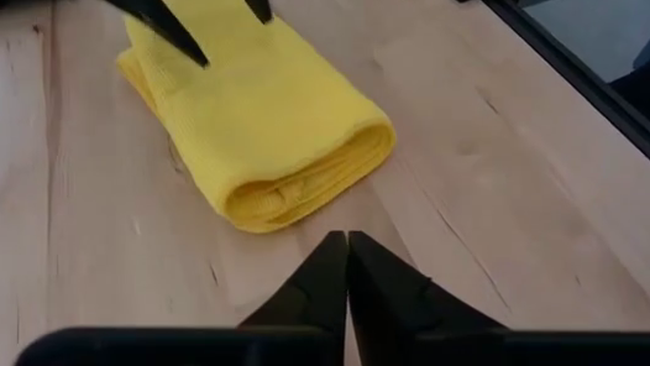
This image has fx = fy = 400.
point <601, 265> compared to point <367, 338>, nearer: point <367, 338>
camera-to-point <451, 209> distance (centimeters): 21.6
point <118, 215> camera depth (centimeters): 22.6
point <522, 186> depth value (centimeters): 22.1
depth to point <271, 116> (centimeters): 22.1
